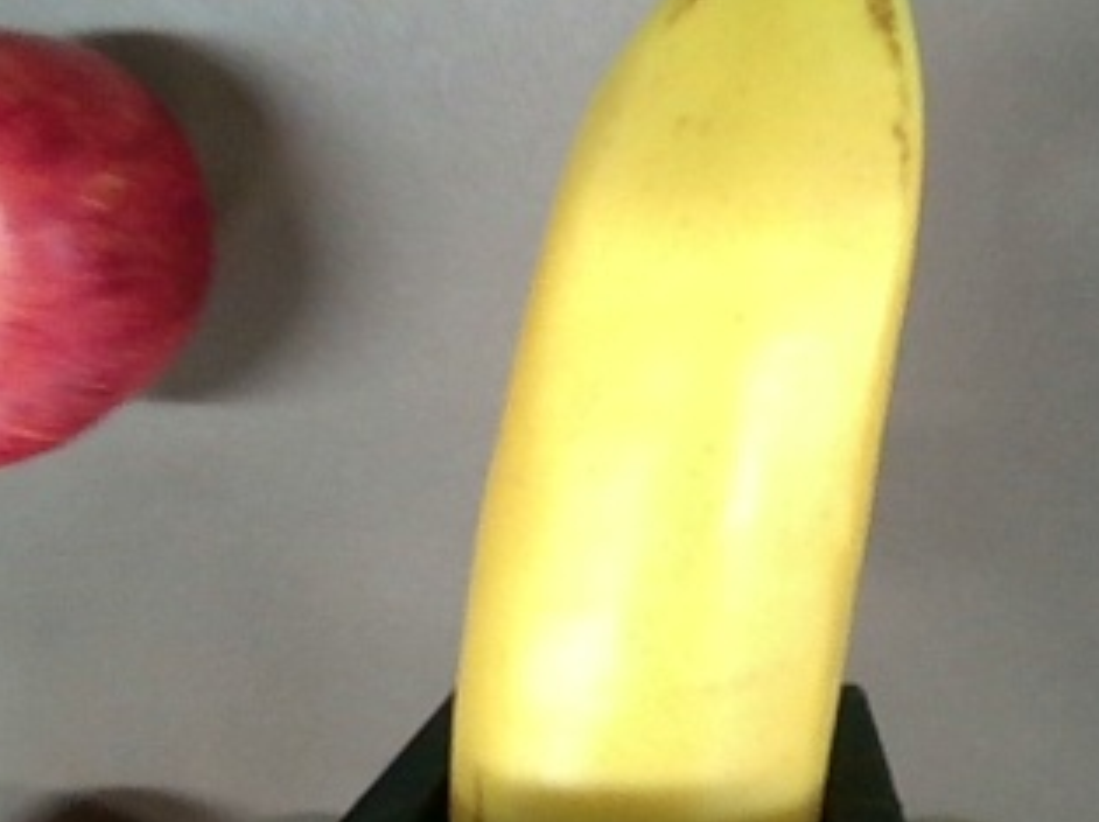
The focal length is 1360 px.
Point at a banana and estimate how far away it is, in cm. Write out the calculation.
Position in the image: (705, 362)
Edge pixels: (491, 479), (866, 532)
Span in pixels = √((866 - 491)² + (532 - 479)²) = 379 px
Real span ≈ 3.4 cm
Distance = focal length · real span / span in pixels = 1360 · 3.4 / 379 = 12.2 cm
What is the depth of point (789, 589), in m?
0.118
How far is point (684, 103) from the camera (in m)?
0.121
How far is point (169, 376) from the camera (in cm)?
27.4
